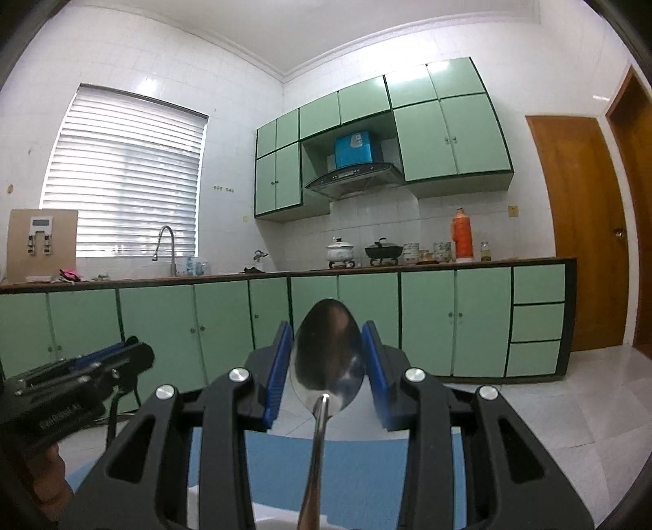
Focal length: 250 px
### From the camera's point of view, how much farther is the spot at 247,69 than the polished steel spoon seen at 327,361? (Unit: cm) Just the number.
219

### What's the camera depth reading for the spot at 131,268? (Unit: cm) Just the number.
140

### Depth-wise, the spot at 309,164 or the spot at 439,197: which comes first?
spot at 439,197

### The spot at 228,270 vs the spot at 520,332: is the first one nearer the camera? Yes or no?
no

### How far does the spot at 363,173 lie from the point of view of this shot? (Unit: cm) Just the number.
177

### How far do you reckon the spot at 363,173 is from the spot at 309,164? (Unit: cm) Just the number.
68

